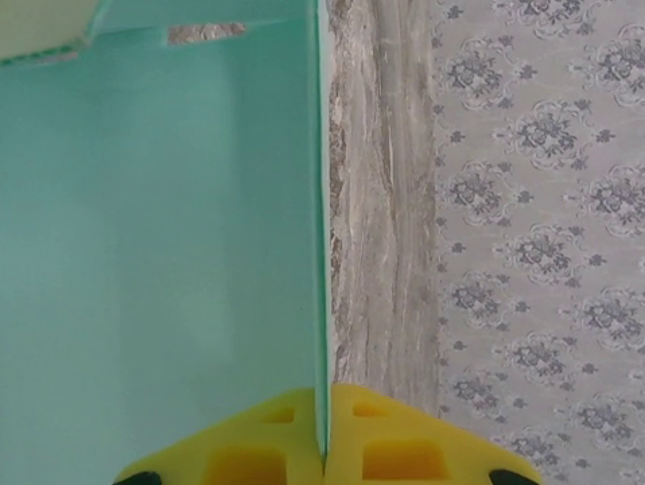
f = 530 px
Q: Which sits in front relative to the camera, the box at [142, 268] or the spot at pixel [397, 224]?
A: the box at [142, 268]
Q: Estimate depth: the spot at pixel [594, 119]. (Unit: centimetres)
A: ~45.3 cm
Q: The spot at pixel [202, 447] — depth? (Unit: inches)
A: ~2.8 in
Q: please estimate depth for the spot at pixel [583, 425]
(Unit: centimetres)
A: ~55.6 cm
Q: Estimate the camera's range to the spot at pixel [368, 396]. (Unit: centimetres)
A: ~8.7 cm
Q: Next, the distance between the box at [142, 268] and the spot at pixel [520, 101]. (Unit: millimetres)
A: ~431 mm
